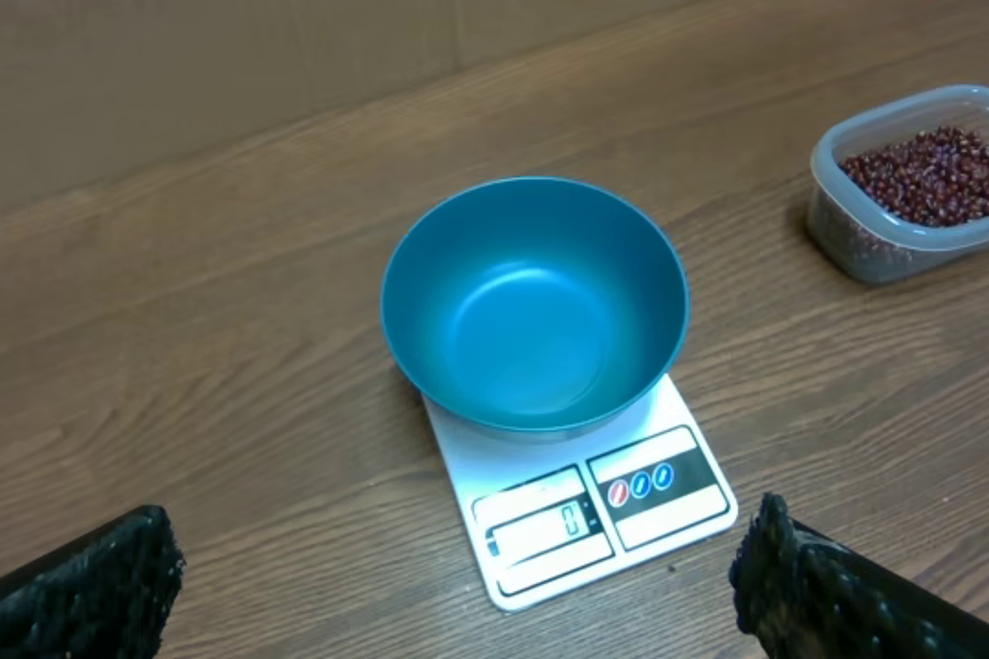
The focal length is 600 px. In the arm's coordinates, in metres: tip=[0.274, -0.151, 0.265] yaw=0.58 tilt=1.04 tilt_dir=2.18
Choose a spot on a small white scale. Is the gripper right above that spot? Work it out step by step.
Small white scale: pixel (586, 502)
Spot straight below the gripper: below the image
Offset right in the image ≈ 0.056 m
Offset up in the image ≈ 0.083 m
Image right, in the arm's axes = (cos(yaw), sin(yaw)) = (cos(0.58), sin(0.58)) = (0.836, 0.548)
Image up, in the arm's axes = (-sin(yaw), cos(yaw)) = (-0.548, 0.836)
Move = offset right × image right + offset up × image up = 0.056 × (0.836, 0.548) + 0.083 × (-0.548, 0.836) = (0.001, 0.100) m
Target = tip + move = (0.274, -0.151) + (0.001, 0.100) = (0.275, -0.051) m
Length of the move = √(0.001² + 0.100²) = 0.100 m
Lined up (within 0.02 m)? 0.100 ≥ 0.02, so no
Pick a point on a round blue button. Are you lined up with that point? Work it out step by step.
Round blue button: pixel (663, 473)
Spot straight below the gripper: below the image
Offset right in the image ≈ 0.103 m
Offset up in the image ≈ 0.100 m
Image right, in the arm's axes = (cos(yaw), sin(yaw)) = (cos(0.58), sin(0.58)) = (0.836, 0.548)
Image up, in the arm's axes = (-sin(yaw), cos(yaw)) = (-0.548, 0.836)
Move = offset right × image right + offset up × image up = 0.103 × (0.836, 0.548) + 0.100 × (-0.548, 0.836) = (0.031, 0.140) m
Target = tip + move = (0.274, -0.151) + (0.031, 0.140) = (0.305, -0.011) m
Length of the move = √(0.031² + 0.140²) = 0.143 m
Lined up (within 0.02 m)? 0.143 ≥ 0.02, so no
